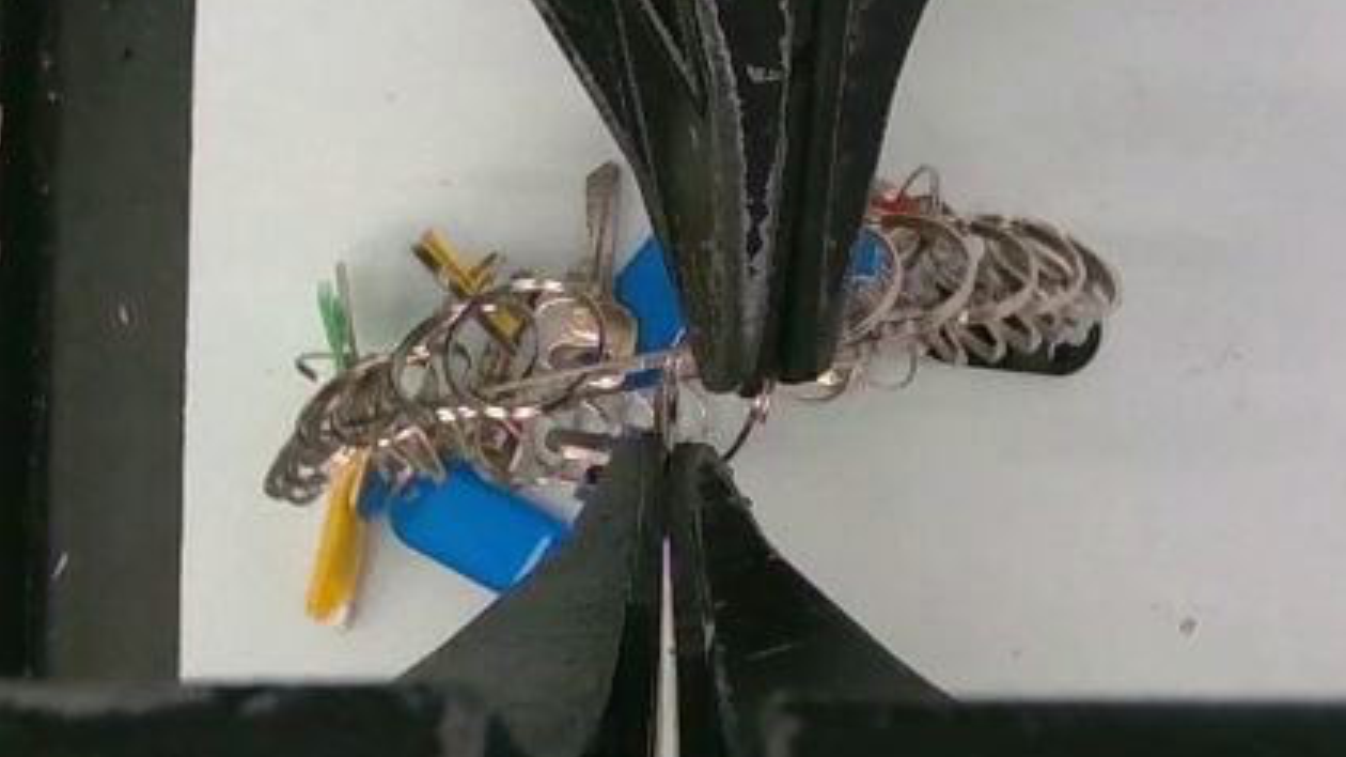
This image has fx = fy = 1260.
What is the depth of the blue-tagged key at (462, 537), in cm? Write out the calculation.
True span: about 2.1 cm
Edges: (446, 567), (492, 486)
Span in pixels = sqrt((492 - 446)^2 + (567 - 486)^2) = 93 px
Distance from the camera = focal length * true span / span in pixels = 1260 * 2.1 / 93 = 28.5 cm
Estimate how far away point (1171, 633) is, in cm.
32.5
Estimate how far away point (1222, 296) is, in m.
0.323
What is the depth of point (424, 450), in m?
0.282
